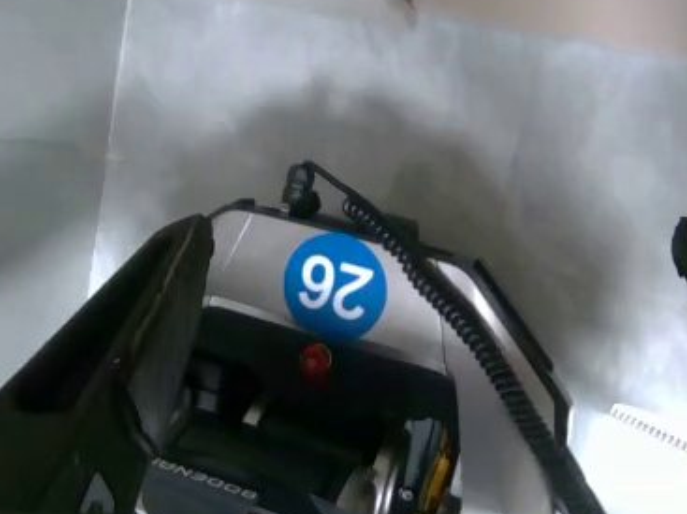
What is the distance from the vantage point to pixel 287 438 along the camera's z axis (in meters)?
0.579

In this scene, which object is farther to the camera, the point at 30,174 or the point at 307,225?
the point at 30,174

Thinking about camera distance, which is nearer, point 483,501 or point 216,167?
point 483,501

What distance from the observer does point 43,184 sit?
0.850 metres

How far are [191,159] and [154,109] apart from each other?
0.088m

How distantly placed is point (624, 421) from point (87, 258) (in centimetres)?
79.1

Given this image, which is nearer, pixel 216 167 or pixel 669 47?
pixel 669 47

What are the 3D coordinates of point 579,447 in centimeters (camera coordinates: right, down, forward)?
(28.7, 23.3, 72.3)

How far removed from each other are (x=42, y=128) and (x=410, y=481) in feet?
2.089

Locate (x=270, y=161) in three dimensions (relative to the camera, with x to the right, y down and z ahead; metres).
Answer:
(-0.093, -0.125, 0.811)

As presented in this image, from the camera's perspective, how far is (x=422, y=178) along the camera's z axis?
2.447ft

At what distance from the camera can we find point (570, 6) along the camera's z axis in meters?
0.563

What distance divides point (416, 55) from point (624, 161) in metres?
0.273

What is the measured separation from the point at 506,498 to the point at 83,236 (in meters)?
0.712

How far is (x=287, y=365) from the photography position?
0.591m

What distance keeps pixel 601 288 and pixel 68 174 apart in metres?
0.723

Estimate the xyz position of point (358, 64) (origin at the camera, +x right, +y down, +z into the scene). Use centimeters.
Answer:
(1.9, -23.7, 75.0)

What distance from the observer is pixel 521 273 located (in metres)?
0.722

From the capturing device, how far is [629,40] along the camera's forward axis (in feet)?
1.820

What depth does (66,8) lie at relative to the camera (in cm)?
78.0

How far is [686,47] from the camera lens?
53.5 cm
